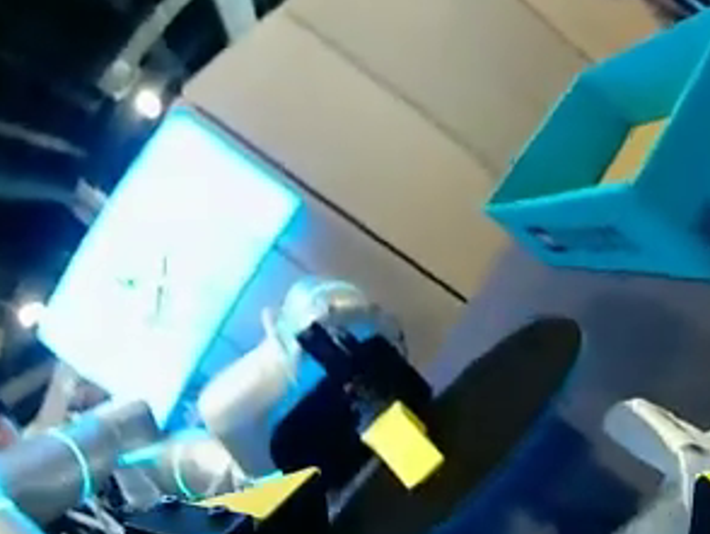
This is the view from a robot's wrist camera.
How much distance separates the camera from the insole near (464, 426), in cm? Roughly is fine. 22
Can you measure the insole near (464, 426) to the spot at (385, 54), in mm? 2221
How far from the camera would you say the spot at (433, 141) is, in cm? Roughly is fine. 218
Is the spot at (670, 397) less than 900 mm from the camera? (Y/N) Y
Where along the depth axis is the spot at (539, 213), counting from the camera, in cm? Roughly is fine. 57
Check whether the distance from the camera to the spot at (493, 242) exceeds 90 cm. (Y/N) Y
